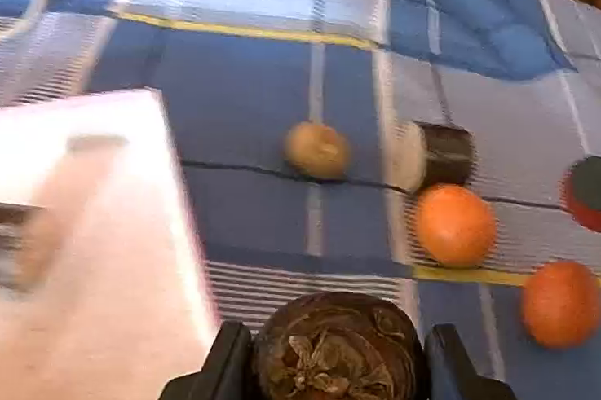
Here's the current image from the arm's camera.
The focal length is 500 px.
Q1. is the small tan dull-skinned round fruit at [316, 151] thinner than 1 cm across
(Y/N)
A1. N

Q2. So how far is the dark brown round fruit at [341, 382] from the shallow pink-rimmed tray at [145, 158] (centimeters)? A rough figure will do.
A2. Just about 15 cm.

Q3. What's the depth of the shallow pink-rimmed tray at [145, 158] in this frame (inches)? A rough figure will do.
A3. The shallow pink-rimmed tray at [145, 158] sits about 9 in away.

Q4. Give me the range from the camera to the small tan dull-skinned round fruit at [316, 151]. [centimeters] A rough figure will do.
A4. 23 cm, roughly.

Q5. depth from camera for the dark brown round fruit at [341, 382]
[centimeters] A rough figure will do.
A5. Estimated at 11 cm.

